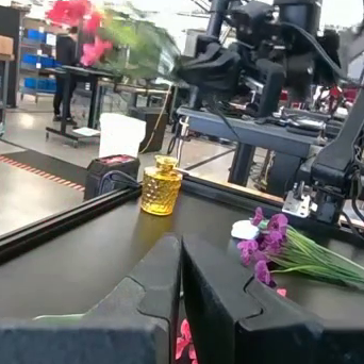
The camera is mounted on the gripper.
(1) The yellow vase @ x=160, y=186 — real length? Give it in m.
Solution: About 0.112 m, I think.
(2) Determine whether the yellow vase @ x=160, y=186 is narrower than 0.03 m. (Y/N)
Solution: N.
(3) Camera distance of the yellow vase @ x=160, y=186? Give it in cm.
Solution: 62.2 cm from the camera.
